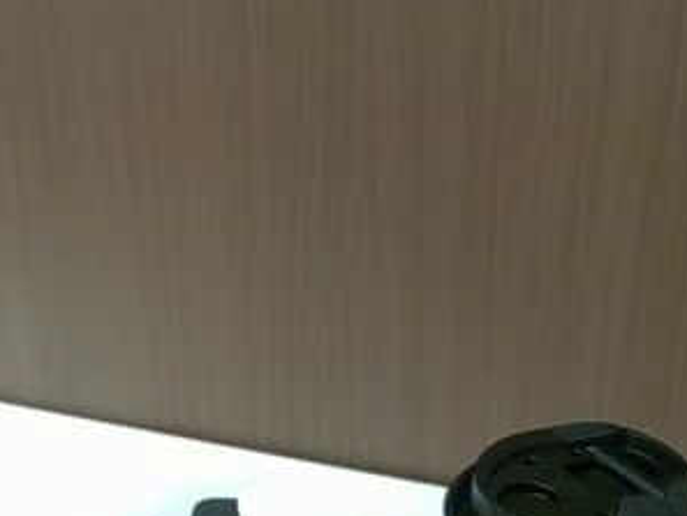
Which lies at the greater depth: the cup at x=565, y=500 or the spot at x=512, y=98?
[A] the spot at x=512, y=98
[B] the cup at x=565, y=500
A

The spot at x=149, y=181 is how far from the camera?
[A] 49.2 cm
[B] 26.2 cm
A

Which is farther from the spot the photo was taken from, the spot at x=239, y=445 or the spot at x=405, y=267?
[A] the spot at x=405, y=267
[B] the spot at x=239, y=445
B

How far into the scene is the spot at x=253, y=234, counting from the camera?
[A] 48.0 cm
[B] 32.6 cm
A

